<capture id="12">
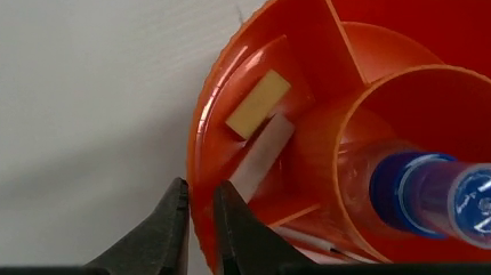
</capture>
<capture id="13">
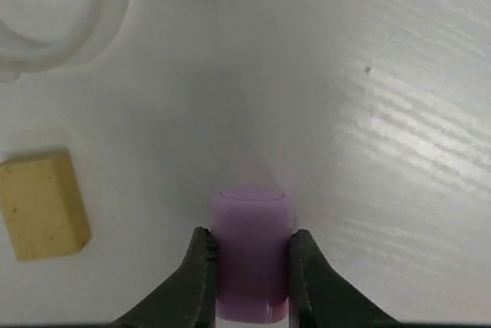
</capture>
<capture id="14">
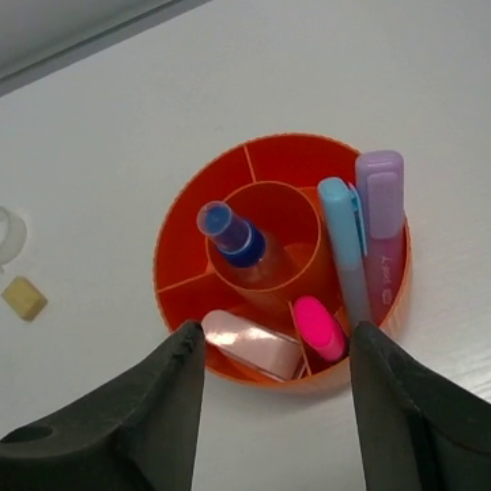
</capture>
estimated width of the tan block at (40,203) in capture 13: 24 mm.
